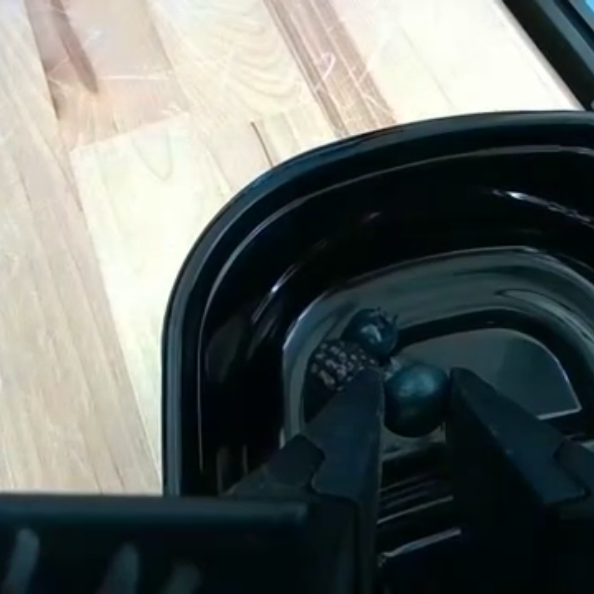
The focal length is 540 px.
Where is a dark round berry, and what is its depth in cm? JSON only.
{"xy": [416, 396], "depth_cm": 9.8}
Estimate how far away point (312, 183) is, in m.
0.13
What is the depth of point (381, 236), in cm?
15.2
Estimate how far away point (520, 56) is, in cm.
21.0
